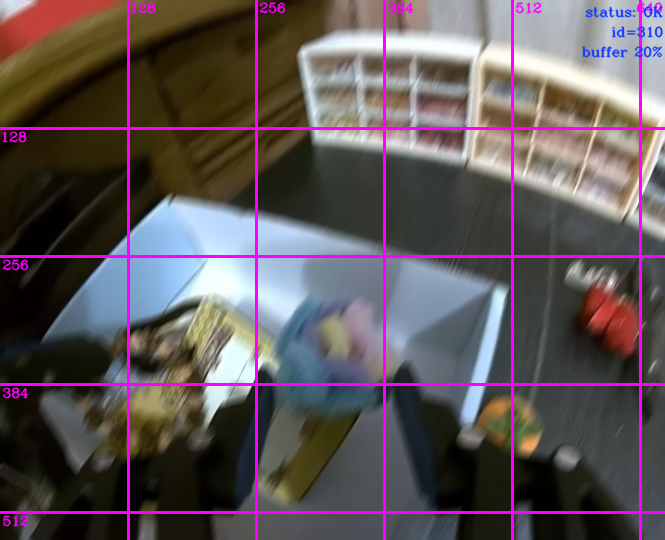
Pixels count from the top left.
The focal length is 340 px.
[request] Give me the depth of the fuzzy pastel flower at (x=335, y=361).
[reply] 104 mm
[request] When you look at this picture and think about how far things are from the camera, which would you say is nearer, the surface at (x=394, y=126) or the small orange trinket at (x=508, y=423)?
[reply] the small orange trinket at (x=508, y=423)
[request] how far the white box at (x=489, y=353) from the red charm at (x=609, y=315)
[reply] 118 mm
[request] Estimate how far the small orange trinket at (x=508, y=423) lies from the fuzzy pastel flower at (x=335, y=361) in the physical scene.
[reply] 102 mm
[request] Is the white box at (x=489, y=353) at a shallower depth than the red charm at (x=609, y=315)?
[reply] yep
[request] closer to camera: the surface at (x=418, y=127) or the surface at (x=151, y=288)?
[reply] the surface at (x=151, y=288)
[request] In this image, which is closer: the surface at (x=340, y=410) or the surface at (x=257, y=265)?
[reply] the surface at (x=340, y=410)
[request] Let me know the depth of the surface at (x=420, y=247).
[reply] 245 mm
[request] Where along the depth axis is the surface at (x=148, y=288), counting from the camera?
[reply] 212 mm
